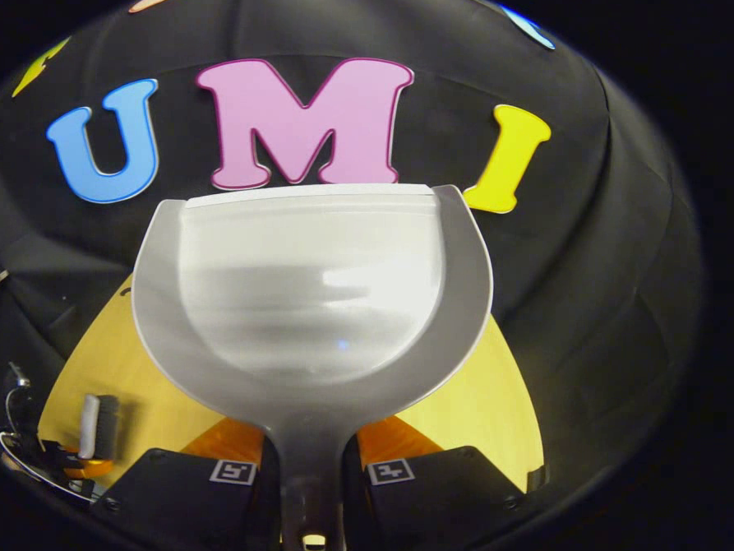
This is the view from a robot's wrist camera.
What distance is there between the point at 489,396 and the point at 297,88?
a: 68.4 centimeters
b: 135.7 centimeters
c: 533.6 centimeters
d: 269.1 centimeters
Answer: a
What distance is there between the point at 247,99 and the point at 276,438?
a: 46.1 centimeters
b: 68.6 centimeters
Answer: a
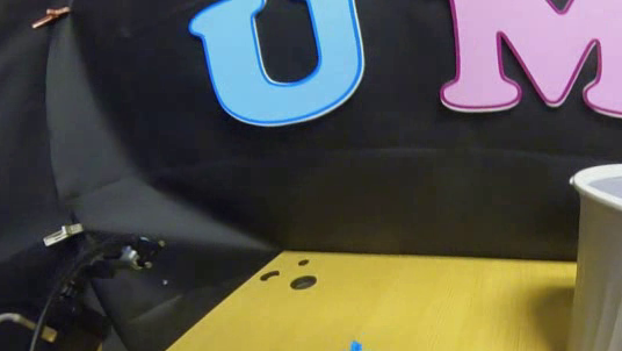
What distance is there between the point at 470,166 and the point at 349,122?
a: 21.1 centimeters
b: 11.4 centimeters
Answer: a
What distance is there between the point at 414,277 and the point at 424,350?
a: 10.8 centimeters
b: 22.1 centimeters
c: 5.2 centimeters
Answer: b
